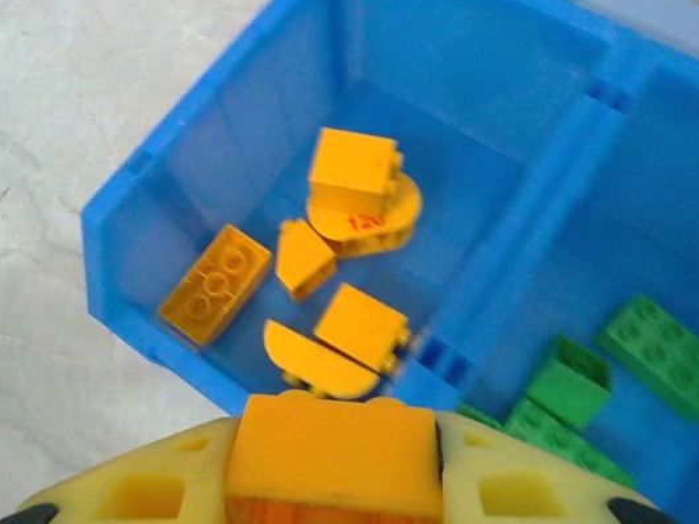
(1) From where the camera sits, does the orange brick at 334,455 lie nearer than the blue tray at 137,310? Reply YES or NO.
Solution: YES
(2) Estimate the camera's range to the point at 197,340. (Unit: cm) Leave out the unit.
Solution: 27.8
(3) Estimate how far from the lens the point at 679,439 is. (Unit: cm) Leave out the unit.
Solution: 28.1
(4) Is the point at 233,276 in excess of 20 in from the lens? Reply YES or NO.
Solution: NO
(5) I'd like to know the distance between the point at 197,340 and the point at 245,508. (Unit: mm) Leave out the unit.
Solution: 222
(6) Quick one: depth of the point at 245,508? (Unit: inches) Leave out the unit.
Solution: 2.6
